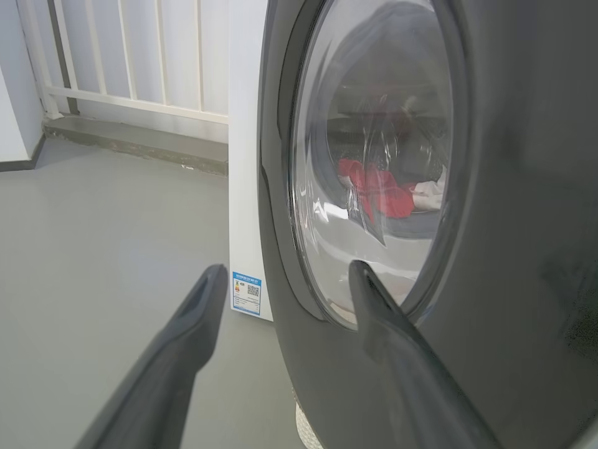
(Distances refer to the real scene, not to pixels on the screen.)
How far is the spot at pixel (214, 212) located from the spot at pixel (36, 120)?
I get 0.838 m.

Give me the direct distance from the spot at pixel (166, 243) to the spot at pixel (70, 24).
~0.929 m

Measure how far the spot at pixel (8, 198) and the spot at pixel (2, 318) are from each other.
Around 0.576 m.

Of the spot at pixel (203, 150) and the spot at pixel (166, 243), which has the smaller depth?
Pretty sure it's the spot at pixel (166, 243).

